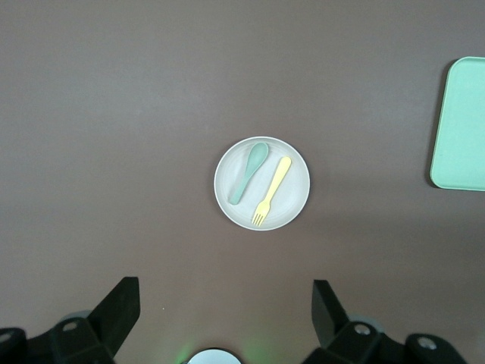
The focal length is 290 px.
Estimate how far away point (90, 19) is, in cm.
58.5
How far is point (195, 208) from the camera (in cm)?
64.8
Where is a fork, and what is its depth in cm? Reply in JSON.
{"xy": [263, 208], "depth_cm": 63.6}
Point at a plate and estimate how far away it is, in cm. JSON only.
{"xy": [289, 201], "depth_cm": 63.3}
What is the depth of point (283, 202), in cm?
63.5
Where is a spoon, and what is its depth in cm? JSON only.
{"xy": [258, 153], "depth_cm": 61.3}
